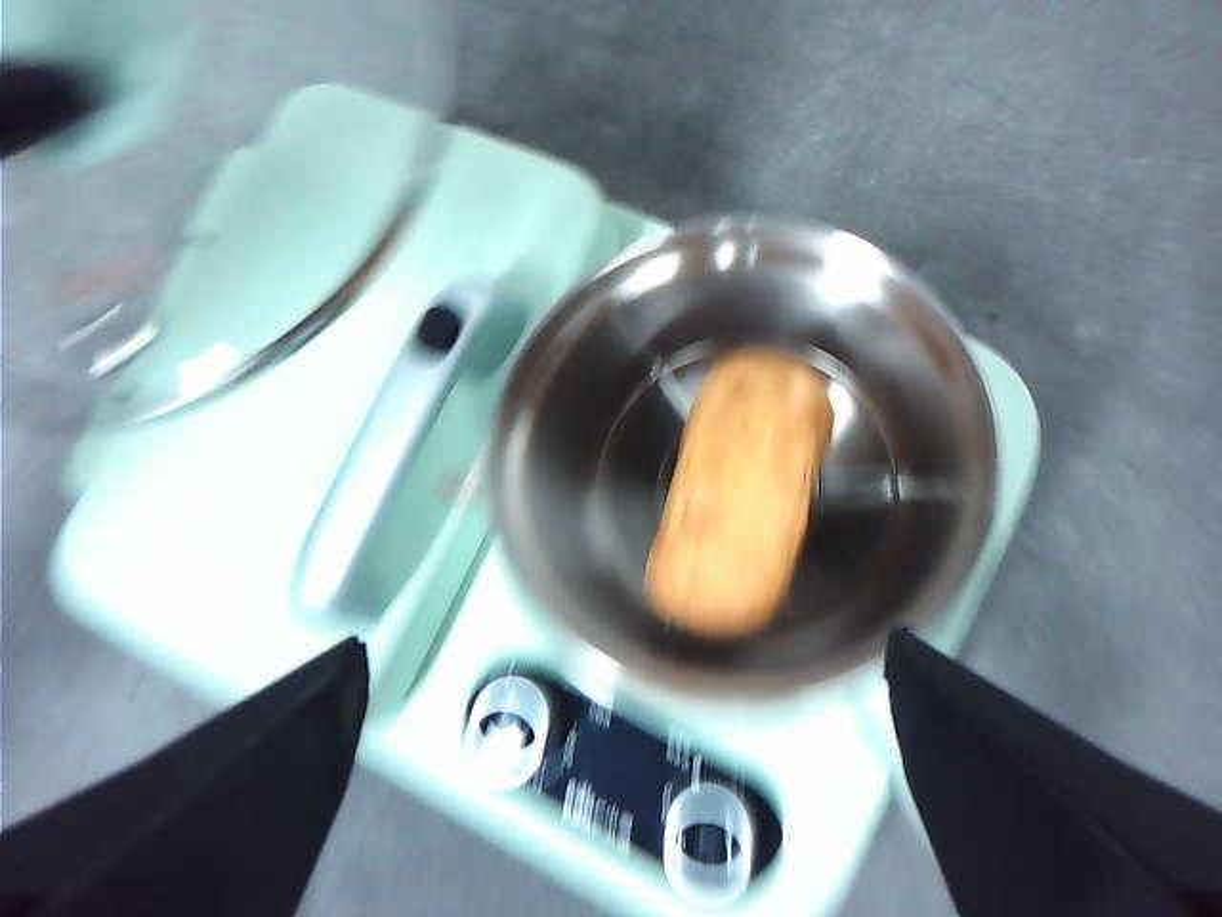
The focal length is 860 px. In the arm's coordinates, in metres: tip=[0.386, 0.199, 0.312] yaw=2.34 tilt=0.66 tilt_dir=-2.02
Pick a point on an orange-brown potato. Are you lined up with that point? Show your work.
Orange-brown potato: at (734, 491)
Going straight down, the gripper lands at: (746, 668)
Error right in the image ≈ -0.002 m
Error up in the image ≈ 0.052 m
Image right, in the arm's axes = (cos(yaw), sin(yaw)) = (cos(2.34), sin(2.34)) = (-0.696, 0.718)
Image up, in the arm's axes = (-sin(yaw), cos(yaw)) = (-0.718, -0.696)
Move = error right · image right + error up · image up = -0.002 · (-0.696, 0.718) + 0.052 · (-0.718, -0.696) = (-0.036, -0.038) m
Target = tip + move = (0.386, 0.199) + (-0.036, -0.038) = (0.350, 0.161) m
Distance to move = √((-0.036)² + (-0.038)²) = 0.052 m
Lined up (within 0.02 m)? 0.052 ≥ 0.02, so no
